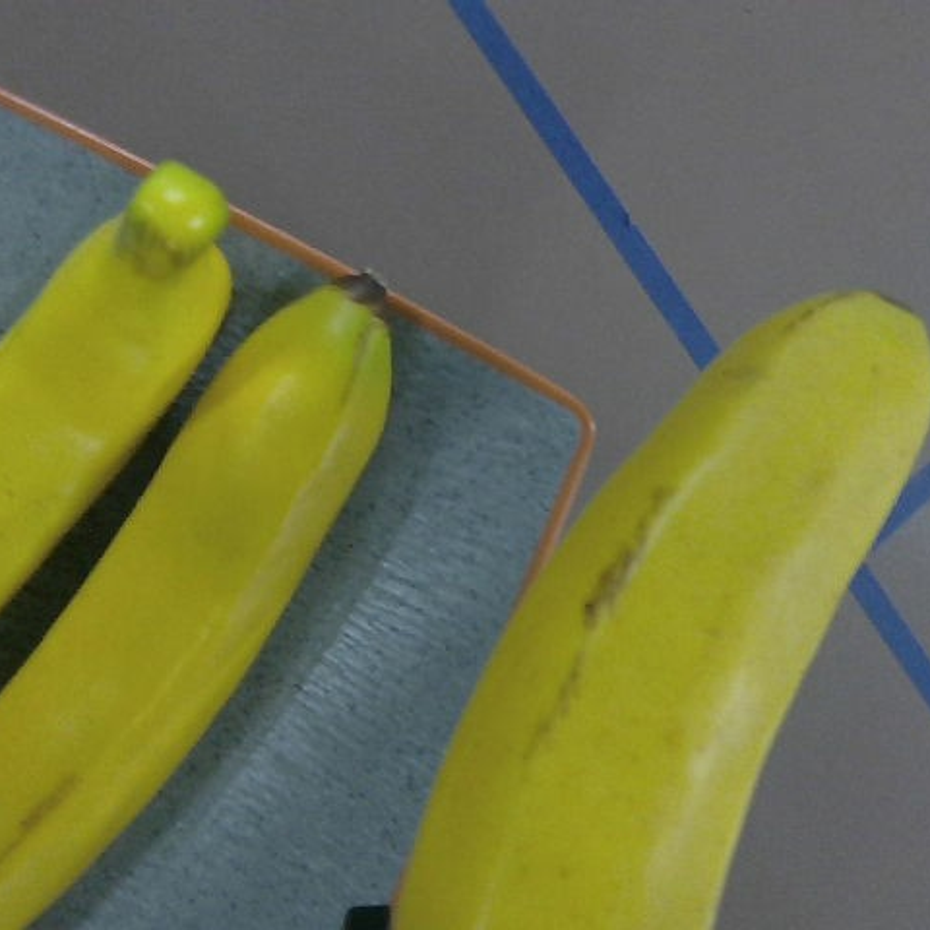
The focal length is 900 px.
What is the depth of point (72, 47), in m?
0.252
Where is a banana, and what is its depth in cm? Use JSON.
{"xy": [589, 799], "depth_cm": 10.9}
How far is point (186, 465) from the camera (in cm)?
18.9
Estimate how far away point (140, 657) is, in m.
0.188
